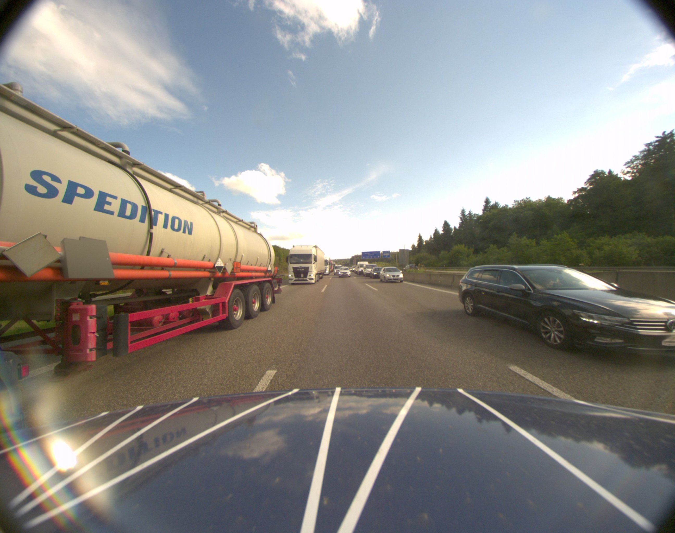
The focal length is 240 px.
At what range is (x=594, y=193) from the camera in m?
63.5

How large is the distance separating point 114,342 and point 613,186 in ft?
288

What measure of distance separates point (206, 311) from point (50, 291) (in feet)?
8.20

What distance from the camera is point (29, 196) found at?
2.30m

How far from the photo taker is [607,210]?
60.9m

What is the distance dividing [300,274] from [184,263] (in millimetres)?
17762

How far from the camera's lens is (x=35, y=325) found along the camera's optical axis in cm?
288

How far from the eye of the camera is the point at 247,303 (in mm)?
7092

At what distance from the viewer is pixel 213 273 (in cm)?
520

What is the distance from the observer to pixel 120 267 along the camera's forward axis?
3.36 m

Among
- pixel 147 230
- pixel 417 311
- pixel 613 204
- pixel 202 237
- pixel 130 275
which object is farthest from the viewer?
pixel 613 204

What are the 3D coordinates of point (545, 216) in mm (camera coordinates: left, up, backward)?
(-59036, 15108, -67554)

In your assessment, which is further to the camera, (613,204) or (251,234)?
(613,204)

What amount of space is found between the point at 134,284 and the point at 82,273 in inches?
33.3

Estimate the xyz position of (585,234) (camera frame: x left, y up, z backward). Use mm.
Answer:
(-63284, 8863, -60896)

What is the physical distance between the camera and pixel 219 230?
19.9 ft

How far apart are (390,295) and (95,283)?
11800 millimetres

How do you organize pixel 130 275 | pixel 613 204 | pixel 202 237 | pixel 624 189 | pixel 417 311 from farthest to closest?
pixel 613 204 > pixel 624 189 > pixel 417 311 > pixel 202 237 > pixel 130 275

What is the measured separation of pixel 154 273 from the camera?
361 centimetres

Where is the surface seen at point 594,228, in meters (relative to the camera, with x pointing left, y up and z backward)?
(-63.09, 10.01, -58.56)

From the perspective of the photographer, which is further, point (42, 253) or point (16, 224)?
point (42, 253)

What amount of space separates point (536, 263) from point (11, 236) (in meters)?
46.4

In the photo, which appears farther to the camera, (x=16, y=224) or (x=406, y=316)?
(x=406, y=316)
